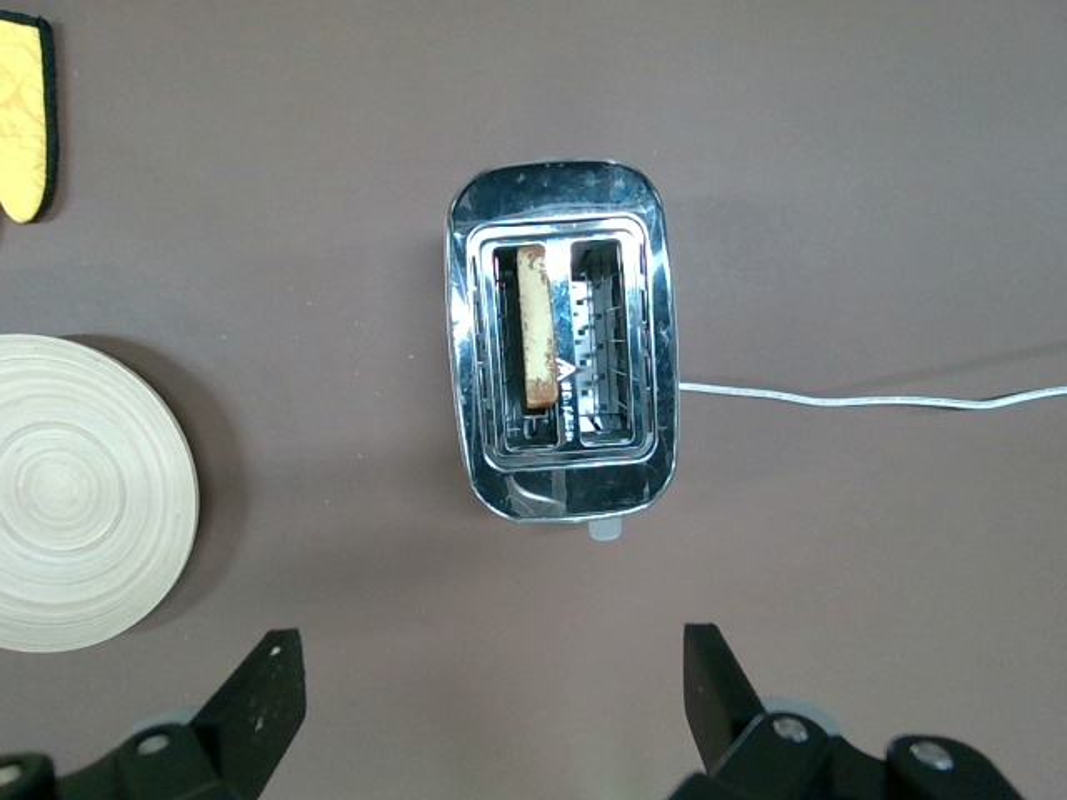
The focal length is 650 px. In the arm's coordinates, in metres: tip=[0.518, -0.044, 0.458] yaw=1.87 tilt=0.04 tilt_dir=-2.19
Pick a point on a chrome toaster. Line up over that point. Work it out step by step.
Chrome toaster: at (559, 484)
Where the gripper would land: (527, 452)
Error right in the image ≈ 0.021 m
Error up in the image ≈ -0.022 m
Image right, in the arm's axes = (cos(yaw), sin(yaw)) = (cos(1.87), sin(1.87)) = (-0.295, 0.956)
Image up, in the arm's axes = (-sin(yaw), cos(yaw)) = (-0.956, -0.295)
Move = error right × image right + error up × image up = 0.021 × (-0.295, 0.956) + (-0.022) × (-0.956, -0.295) = (0.015, 0.027) m
New position = tip + move = (0.518, -0.044) + (0.015, 0.027) = (0.533, -0.017) m
Length of the move = √(0.015² + 0.027²) = 0.031 m
Lined up already (within 0.02 m)? 0.031 ≥ 0.02, so no
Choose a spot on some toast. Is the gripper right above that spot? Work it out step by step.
Toast: at (534, 325)
Where the gripper would land: (527, 452)
Error right in the image ≈ 0.007 m
Error up in the image ≈ 0.087 m
Image right, in the arm's axes = (cos(yaw), sin(yaw)) = (cos(1.87), sin(1.87)) = (-0.295, 0.956)
Image up, in the arm's axes = (-sin(yaw), cos(yaw)) = (-0.956, -0.295)
Move = error right × image right + error up × image up = 0.007 × (-0.295, 0.956) + 0.087 × (-0.956, -0.295) = (-0.085, -0.019) m
New position = tip + move = (0.518, -0.044) + (-0.085, -0.019) = (0.433, -0.063) m
Length of the move = √((-0.085)² + (-0.019)²) = 0.087 m
Lined up (within 0.02 m)? 0.087 ≥ 0.02, so no
